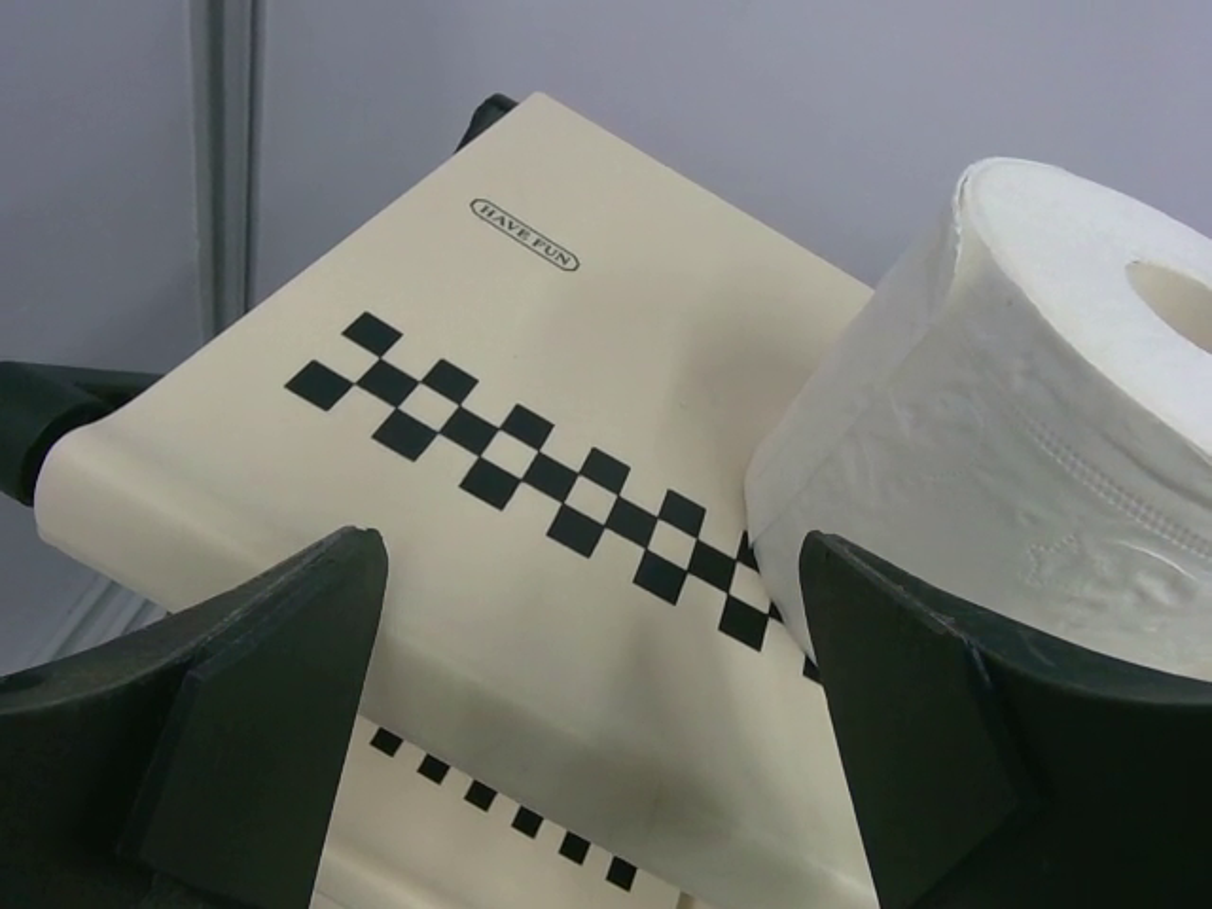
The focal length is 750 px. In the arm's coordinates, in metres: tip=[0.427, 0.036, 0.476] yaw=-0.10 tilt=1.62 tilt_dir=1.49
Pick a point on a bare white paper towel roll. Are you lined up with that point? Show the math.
Bare white paper towel roll: at (1004, 427)
Where the gripper would land if lowered straight down: (548, 617)
Offset right in the picture ≈ 0.062 m
Offset up in the picture ≈ 0.008 m
Picture right, in the arm's axes = (cos(yaw), sin(yaw)) = (cos(-0.10), sin(-0.10)) = (0.995, -0.100)
Picture up, in the arm's axes = (-sin(yaw), cos(yaw)) = (0.100, 0.995)
Move = offset right · picture right + offset up · picture up = 0.062 · (0.995, -0.100) + 0.008 · (0.100, 0.995) = (0.062, 0.002) m
Target = tip + move = (0.427, 0.036) + (0.062, 0.002) = (0.489, 0.038) m
Length of the move = √(0.062² + 0.002²) = 0.062 m
Lined up (within 0.02 m)? 0.062 ≥ 0.02, so no
